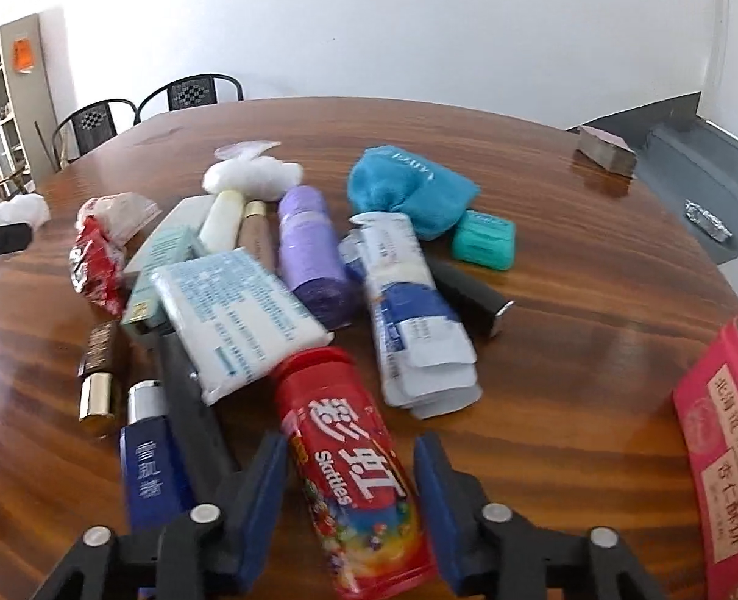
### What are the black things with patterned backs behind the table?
They are chairs.

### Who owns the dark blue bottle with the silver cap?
The photo can't tell.

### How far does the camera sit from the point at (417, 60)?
1502 mm.

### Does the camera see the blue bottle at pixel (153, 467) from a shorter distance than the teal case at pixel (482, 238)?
Yep.

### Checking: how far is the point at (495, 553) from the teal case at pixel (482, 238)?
193 mm.

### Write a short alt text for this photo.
A robot gripper reaches over a wooden table cluttered with small packages, bottles and toiletries.

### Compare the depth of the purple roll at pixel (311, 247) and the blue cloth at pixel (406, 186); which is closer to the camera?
The purple roll.

